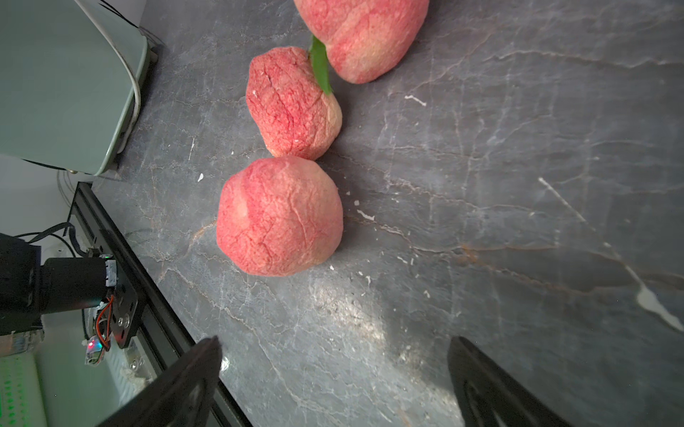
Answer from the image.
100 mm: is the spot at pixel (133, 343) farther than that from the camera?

yes

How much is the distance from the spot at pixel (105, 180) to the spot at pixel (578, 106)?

619 mm

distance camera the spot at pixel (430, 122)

143 mm

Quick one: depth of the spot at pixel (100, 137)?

363 mm

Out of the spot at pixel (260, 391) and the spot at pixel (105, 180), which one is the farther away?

the spot at pixel (105, 180)

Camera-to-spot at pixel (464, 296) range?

122 mm

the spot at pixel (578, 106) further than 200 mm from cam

no

